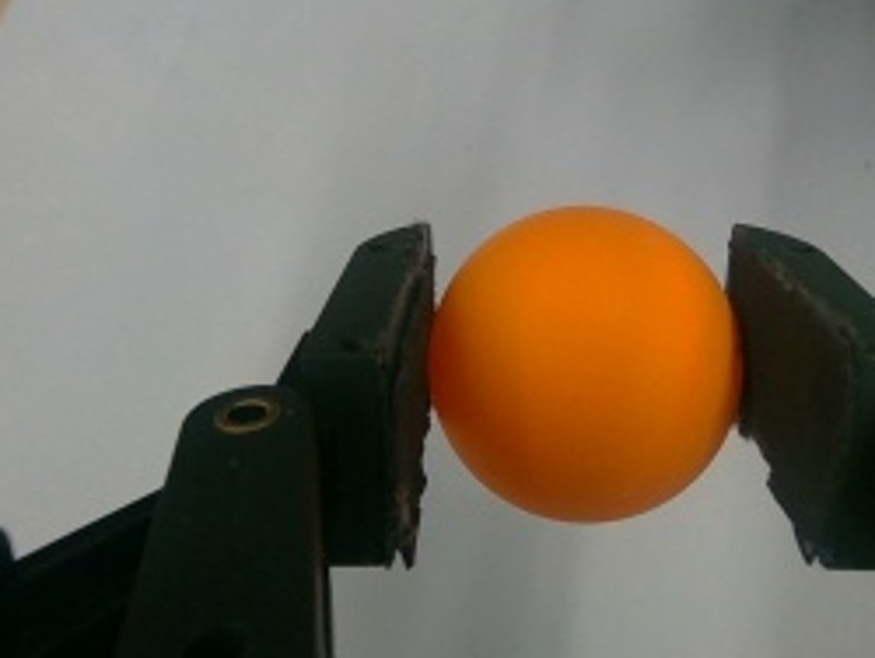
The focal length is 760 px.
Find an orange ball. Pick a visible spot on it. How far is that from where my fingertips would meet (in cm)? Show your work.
Where the fingertips would meet: at (579, 288), depth: about 11.4 cm
Orange ball: at (582, 358), depth: about 7.4 cm
Forward = object depth - fingertip depth = 7.4 - 11.4 = -4.0 cm
Right of the fingertips: about -0.3 cm
Down from the fingertips: about 0.4 cm
Straight-line distance = sqrt(forward^2 + right^2 + down^2) = sqrt((-4.0)^2 + (-0.3)^2 + 0.4^2) = 4.0 cm
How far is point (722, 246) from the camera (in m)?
0.245
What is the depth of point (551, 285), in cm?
7.7
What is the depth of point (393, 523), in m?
0.071
